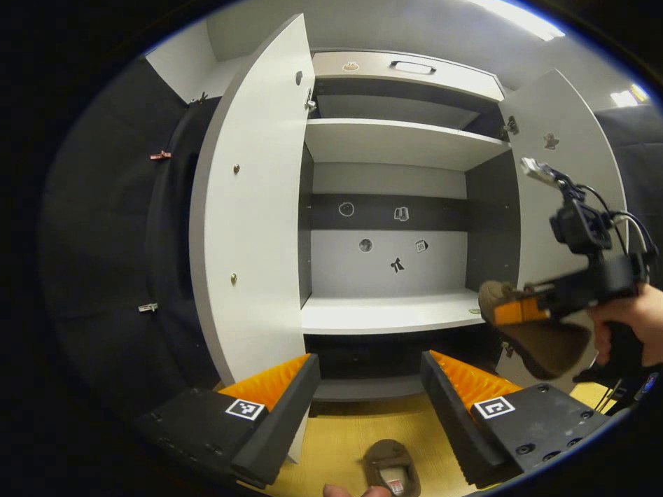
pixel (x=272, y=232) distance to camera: 27.3 cm.
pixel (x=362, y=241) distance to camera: 67.3 cm.
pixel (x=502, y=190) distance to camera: 42.5 cm.
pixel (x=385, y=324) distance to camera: 40.7 cm.
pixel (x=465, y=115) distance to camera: 47.6 cm.
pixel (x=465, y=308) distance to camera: 44.5 cm.
